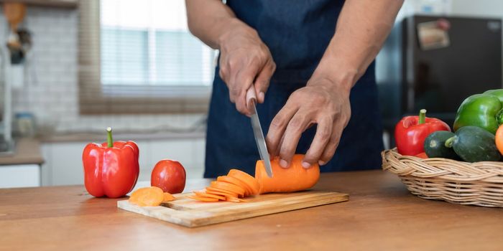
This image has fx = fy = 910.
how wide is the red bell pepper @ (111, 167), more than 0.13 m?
no
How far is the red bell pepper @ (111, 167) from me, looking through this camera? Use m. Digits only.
1.45
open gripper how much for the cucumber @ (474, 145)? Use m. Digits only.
0.05
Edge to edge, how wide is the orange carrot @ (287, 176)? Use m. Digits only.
0.05
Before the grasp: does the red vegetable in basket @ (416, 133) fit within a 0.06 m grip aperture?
no
